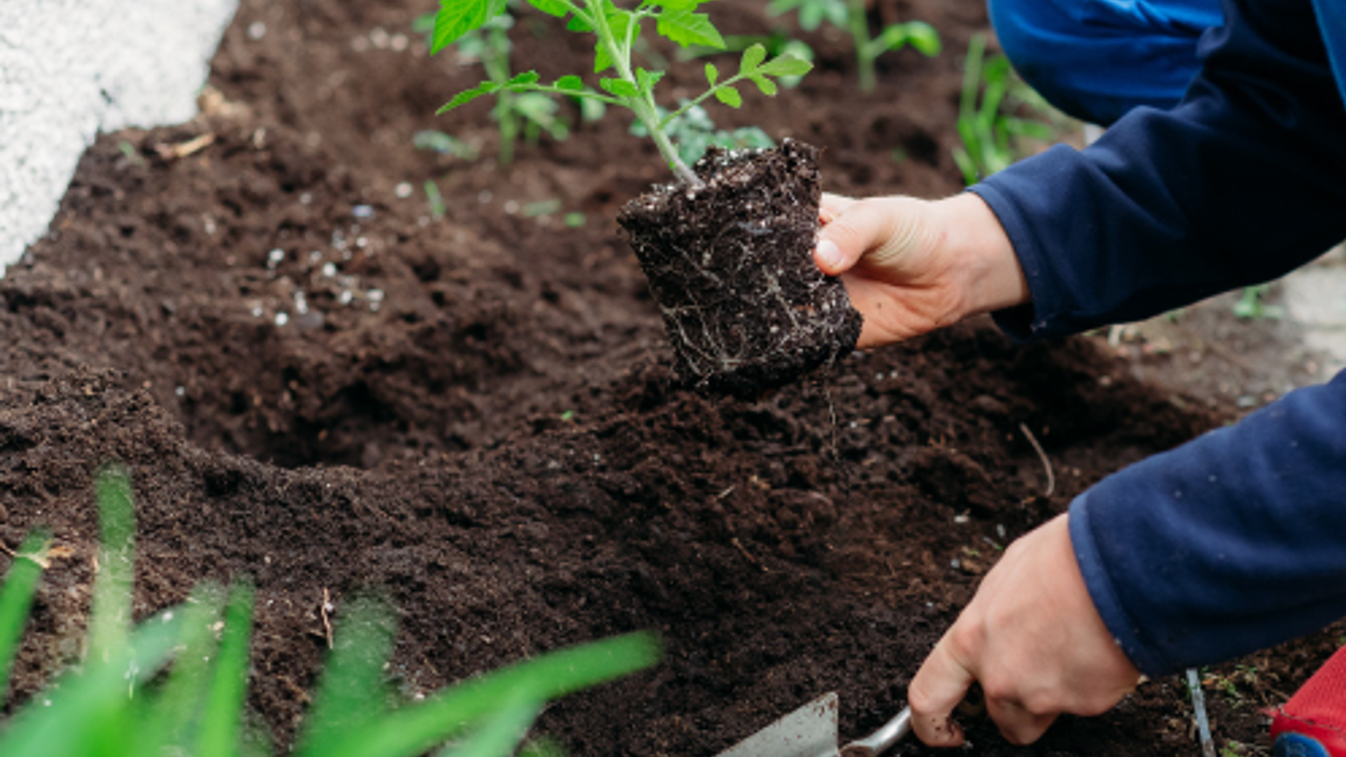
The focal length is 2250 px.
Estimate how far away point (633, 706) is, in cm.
100.3
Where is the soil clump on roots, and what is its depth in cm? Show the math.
Position in the image: (741, 271)
Endpoints: (712, 150), (774, 385)
Size in pixels = sqrt((774 - 712)^2 + (385 - 150)^2) = 243 px
True size ≈ 10.4 cm
Distance from the camera = focal length * true size / size in pixels = 2250 * 10.4 / 243 = 96.3 cm
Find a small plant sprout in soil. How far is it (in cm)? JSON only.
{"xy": [695, 214], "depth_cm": 94.9}
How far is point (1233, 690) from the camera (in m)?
1.018
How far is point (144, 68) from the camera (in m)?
1.304
